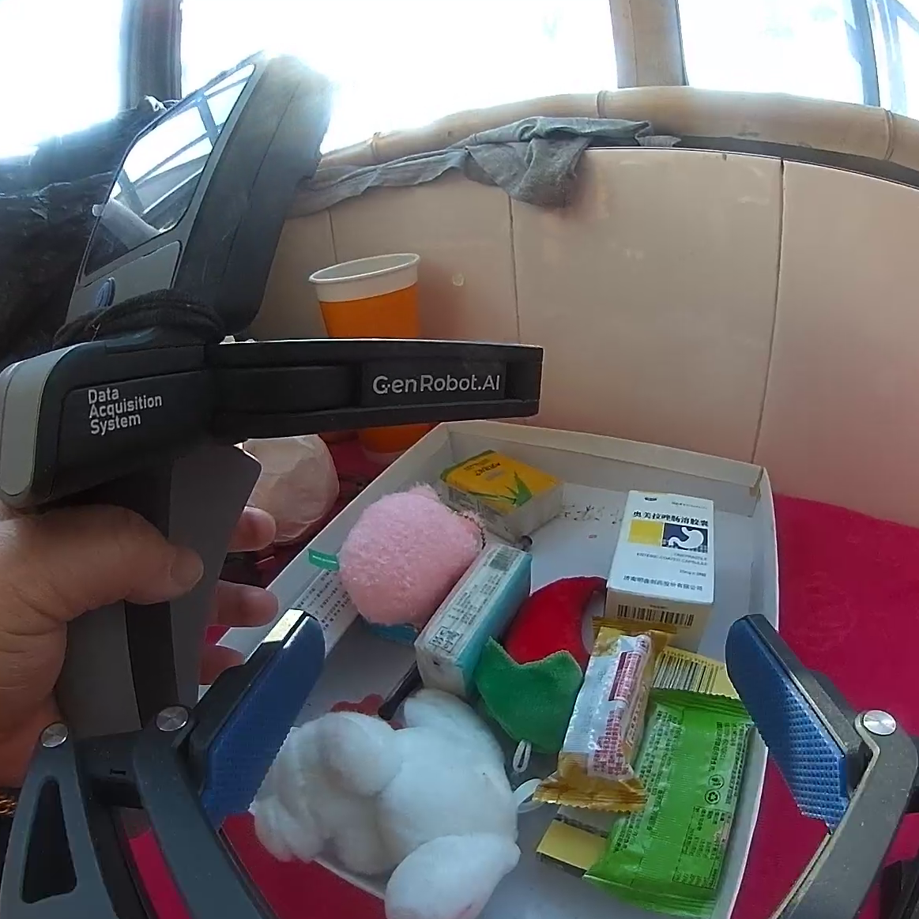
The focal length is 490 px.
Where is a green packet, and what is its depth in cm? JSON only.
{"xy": [664, 852], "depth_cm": 12.9}
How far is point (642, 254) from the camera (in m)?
0.307
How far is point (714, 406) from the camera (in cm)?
34.3
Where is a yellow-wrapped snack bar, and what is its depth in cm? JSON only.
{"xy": [593, 773], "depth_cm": 14.9}
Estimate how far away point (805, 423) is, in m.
0.314
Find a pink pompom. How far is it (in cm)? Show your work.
Pixel: (409, 548)
Edge pixels: (356, 521), (448, 591)
Size in pixels = sqrt((448 - 356)**2 + (591 - 521)**2) = 116 px
Real size ~ 5.7 cm
Depth = focal length * real size / size in pixels = 490 * 5.7 / 116 = 24.1 cm
